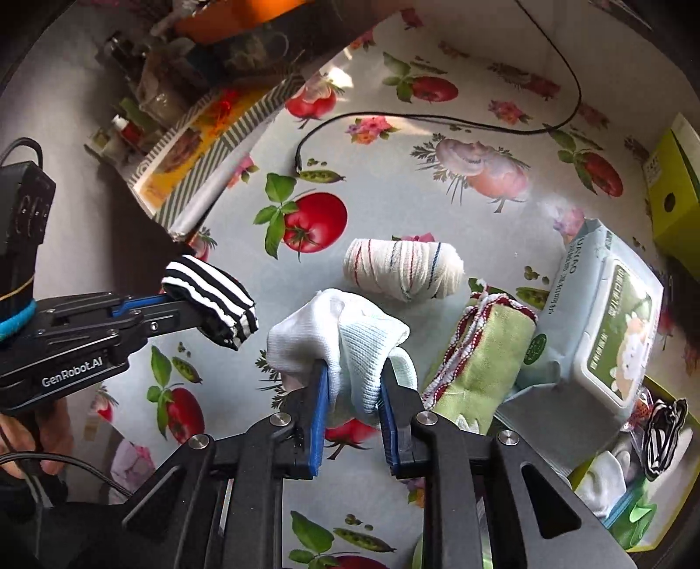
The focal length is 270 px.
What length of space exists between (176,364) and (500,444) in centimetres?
30.7

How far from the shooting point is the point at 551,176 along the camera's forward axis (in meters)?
0.202

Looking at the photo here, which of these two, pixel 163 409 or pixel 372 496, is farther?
pixel 163 409

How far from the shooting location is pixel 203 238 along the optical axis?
0.286m

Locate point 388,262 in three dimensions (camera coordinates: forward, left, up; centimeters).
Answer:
(17.6, -2.6, 2.3)

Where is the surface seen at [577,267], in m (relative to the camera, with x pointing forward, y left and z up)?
(0.139, -0.162, 0.022)

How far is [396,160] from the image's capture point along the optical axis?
246mm

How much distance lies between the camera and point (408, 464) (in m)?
0.065

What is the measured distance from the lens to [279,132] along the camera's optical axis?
0.278 meters

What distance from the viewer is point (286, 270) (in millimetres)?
243

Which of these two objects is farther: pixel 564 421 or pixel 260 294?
pixel 260 294

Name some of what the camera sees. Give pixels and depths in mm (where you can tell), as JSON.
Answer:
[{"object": "white sock", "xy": [350, 337], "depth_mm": 116}, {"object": "folded green towel", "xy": [481, 350], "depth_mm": 153}, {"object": "bin", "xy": [662, 509]}, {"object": "striped sock", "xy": [215, 302], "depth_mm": 145}, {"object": "rolled striped cloth", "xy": [403, 269], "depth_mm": 172}]

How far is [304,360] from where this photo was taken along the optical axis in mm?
124

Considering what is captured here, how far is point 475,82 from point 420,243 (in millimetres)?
305

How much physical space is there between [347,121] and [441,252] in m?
0.224

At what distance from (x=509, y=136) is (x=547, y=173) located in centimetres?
6.2

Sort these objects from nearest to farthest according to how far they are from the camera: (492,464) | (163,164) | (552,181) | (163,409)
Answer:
1. (492,464)
2. (552,181)
3. (163,409)
4. (163,164)

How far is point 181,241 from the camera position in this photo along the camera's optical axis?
31.7 cm
